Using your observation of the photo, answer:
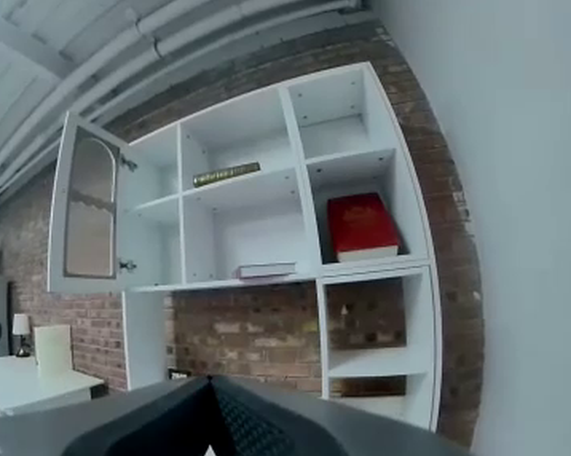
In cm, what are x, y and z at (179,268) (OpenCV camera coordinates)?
(-45.5, 17.3, 96.8)

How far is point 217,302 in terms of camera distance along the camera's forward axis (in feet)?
3.21

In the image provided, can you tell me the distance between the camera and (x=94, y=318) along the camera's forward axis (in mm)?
1089

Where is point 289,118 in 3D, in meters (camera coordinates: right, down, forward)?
(0.023, -0.346, 0.764)

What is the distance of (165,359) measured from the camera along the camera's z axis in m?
0.88

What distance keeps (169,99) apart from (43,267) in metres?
1.63

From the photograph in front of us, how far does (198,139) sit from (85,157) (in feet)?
1.53

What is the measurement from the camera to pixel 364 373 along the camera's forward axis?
21.83 inches

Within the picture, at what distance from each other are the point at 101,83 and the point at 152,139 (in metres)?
0.77

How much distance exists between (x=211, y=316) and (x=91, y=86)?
164.8 centimetres

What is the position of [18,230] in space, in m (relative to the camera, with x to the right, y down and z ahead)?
(-2.624, -0.073, 1.497)

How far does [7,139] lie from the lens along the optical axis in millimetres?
1391

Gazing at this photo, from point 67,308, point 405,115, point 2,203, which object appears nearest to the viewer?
point 405,115

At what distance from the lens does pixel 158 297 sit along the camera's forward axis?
92.4 cm

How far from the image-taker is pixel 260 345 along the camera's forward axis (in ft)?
2.99

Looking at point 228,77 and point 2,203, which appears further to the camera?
point 2,203

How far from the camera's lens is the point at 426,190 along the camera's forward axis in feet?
3.12

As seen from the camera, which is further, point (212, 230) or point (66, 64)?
point (66, 64)

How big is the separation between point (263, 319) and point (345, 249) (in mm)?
465

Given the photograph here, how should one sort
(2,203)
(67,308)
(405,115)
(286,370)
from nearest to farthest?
(286,370) → (405,115) → (67,308) → (2,203)

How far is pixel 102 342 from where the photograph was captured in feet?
3.42

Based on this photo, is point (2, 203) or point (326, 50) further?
point (2, 203)

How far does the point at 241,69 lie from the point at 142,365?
1.57 metres
